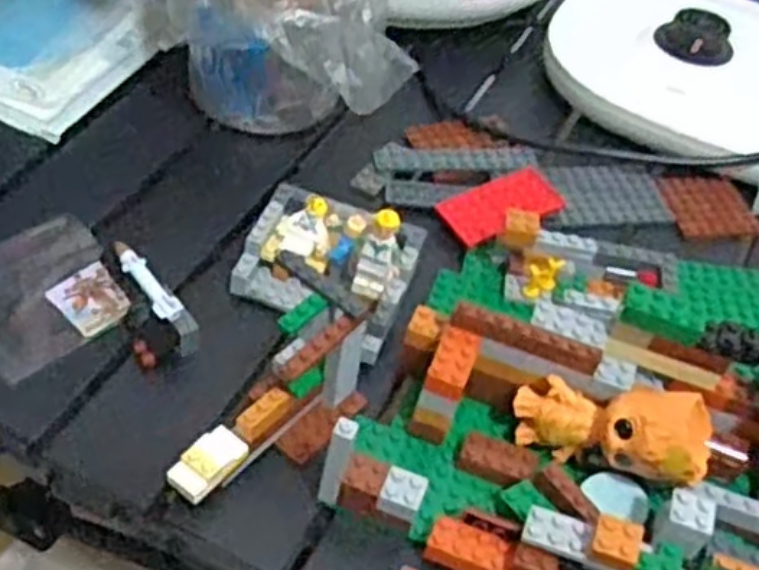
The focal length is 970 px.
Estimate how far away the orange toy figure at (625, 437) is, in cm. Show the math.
Endpoints: (513, 416), (711, 439)
Actual span ~ 8.3 cm
Apparent span = sqrt((711 - 513)**2 + (439 - 416)**2) = 199 px
Distance = focal length * actual span / apparent span = 970 * 8.3 / 199 = 40.5 cm
